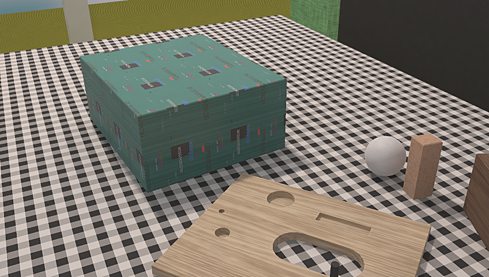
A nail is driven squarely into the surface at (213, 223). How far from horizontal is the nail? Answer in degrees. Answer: 90°
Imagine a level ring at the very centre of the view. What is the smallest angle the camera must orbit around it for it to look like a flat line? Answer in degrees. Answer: 29°
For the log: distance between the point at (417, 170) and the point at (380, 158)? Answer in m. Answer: 0.038 m
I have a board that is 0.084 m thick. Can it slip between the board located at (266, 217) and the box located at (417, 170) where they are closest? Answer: no
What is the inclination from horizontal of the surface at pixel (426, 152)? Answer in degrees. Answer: 90°
